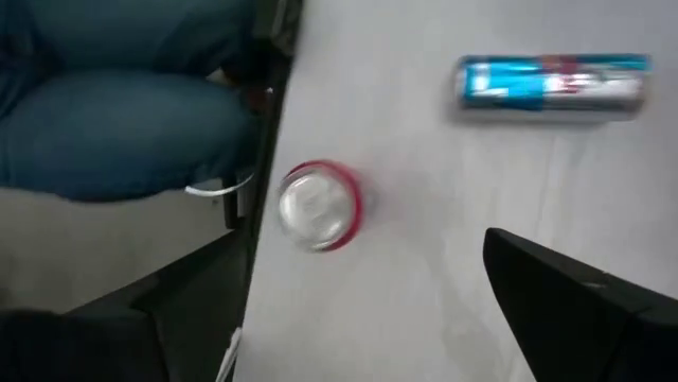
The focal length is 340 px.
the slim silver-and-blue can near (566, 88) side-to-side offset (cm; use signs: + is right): 16.4
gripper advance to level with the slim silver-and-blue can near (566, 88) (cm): 17.4
